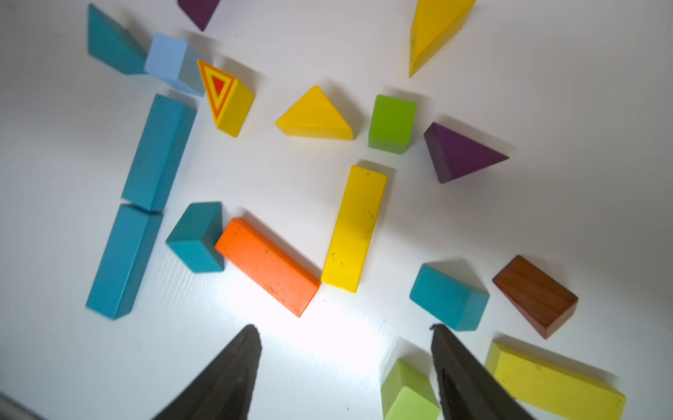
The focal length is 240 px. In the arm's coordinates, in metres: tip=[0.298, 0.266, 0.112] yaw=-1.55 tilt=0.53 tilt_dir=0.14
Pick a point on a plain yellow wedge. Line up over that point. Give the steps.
Plain yellow wedge: at (314, 116)
Going straight down, the gripper lands at: (351, 281)
Gap right in the picture: about -0.029 m
Gap up in the picture: about 0.119 m
Picture right, in the arm's axes = (cos(yaw), sin(yaw)) = (cos(-1.55), sin(-1.55)) = (0.021, -1.000)
Picture up, in the arm's axes = (-sin(yaw), cos(yaw)) = (1.000, 0.021)
Move = gap right * picture right + gap up * picture up = -0.029 * (0.021, -1.000) + 0.119 * (1.000, 0.021) = (0.118, 0.031) m
New position = tip + move = (0.298, 0.266) + (0.118, 0.031) = (0.416, 0.297) m
Distance to move = sqrt(0.118^2 + 0.031^2) = 0.122 m
Lined up before moving (within 0.02 m)? 0.122 >= 0.02, so no
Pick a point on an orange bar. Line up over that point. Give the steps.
Orange bar: at (267, 265)
Going straight down, the gripper lands at: (351, 281)
Gap right in the picture: about -0.070 m
Gap up in the picture: about 0.010 m
Picture right, in the arm's axes = (cos(yaw), sin(yaw)) = (cos(-1.55), sin(-1.55)) = (0.021, -1.000)
Picture up, in the arm's axes = (-sin(yaw), cos(yaw)) = (1.000, 0.021)
Move = gap right * picture right + gap up * picture up = -0.070 * (0.021, -1.000) + 0.010 * (1.000, 0.021) = (0.009, 0.070) m
New position = tip + move = (0.298, 0.266) + (0.009, 0.070) = (0.307, 0.336) m
Distance to move = sqrt(0.009^2 + 0.070^2) = 0.071 m
Lined up before moving (within 0.02 m)? 0.071 >= 0.02, so no
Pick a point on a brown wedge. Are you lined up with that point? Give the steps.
Brown wedge: at (535, 296)
Going straight down, the gripper lands at: (351, 281)
Gap right in the picture: about 0.135 m
Gap up in the picture: about -0.005 m
Picture right, in the arm's axes = (cos(yaw), sin(yaw)) = (cos(-1.55), sin(-1.55)) = (0.021, -1.000)
Picture up, in the arm's axes = (-sin(yaw), cos(yaw)) = (1.000, 0.021)
Move = gap right * picture right + gap up * picture up = 0.135 * (0.021, -1.000) + (-0.005) * (1.000, 0.021) = (-0.002, -0.135) m
New position = tip + move = (0.298, 0.266) + (-0.002, -0.135) = (0.296, 0.131) m
Distance to move = sqrt((-0.002)^2 + (-0.135)^2) = 0.135 m
Lined up (within 0.02 m)? 0.135 >= 0.02, so no
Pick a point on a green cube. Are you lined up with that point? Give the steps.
Green cube: at (391, 123)
Going straight down, the gripper lands at: (351, 281)
Gap right in the picture: about 0.029 m
Gap up in the picture: about 0.113 m
Picture right, in the arm's axes = (cos(yaw), sin(yaw)) = (cos(-1.55), sin(-1.55)) = (0.021, -1.000)
Picture up, in the arm's axes = (-sin(yaw), cos(yaw)) = (1.000, 0.021)
Move = gap right * picture right + gap up * picture up = 0.029 * (0.021, -1.000) + 0.113 * (1.000, 0.021) = (0.114, -0.027) m
New position = tip + move = (0.298, 0.266) + (0.114, -0.027) = (0.412, 0.239) m
Distance to move = sqrt(0.114^2 + (-0.027)^2) = 0.117 m
Lined up (within 0.02 m)? 0.117 >= 0.02, so no
